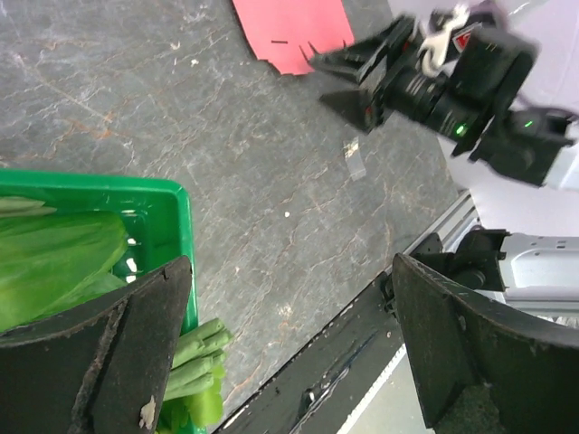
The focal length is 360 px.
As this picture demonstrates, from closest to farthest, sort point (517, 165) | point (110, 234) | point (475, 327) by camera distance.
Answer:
1. point (475, 327)
2. point (110, 234)
3. point (517, 165)

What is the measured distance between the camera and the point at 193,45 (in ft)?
1.29

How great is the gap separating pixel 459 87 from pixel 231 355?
0.36 metres

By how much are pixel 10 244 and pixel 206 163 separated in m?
0.20

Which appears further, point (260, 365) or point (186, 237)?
point (260, 365)

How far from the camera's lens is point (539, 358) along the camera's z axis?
2.35 inches

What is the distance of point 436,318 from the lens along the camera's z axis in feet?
0.34

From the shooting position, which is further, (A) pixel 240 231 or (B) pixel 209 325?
(A) pixel 240 231

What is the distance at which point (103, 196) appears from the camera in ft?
0.86

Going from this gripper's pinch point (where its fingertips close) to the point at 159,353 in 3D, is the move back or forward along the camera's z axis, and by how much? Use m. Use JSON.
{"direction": "back", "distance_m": 0.035}

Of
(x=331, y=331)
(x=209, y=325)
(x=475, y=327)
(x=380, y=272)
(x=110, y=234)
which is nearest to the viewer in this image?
(x=475, y=327)

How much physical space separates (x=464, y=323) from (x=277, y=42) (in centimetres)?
47.5

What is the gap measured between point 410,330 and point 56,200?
9.88 inches

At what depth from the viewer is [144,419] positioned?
0.10 m

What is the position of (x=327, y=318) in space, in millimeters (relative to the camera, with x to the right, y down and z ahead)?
(42, 130, 456)

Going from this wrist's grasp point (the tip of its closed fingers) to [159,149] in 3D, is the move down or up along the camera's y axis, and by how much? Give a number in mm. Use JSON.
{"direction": "up", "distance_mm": 87}

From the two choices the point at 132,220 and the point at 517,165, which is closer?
the point at 132,220

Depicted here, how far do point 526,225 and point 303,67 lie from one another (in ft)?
1.94

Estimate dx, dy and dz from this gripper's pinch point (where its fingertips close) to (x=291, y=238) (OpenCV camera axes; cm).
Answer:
(-0.2, 0.6, 29.0)

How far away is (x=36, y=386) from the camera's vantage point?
2.39 inches

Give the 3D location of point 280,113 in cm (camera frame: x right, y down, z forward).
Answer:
(-2.0, -13.6, 46.0)

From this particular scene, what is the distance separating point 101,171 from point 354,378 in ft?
1.27

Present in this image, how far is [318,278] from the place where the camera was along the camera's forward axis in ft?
1.50

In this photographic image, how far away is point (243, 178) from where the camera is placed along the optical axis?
40.7 centimetres

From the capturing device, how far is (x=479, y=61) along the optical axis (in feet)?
1.10

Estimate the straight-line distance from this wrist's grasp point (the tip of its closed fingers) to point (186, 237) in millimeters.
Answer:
163

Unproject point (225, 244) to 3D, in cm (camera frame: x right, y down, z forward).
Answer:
(-7.4, 2.9, 37.8)
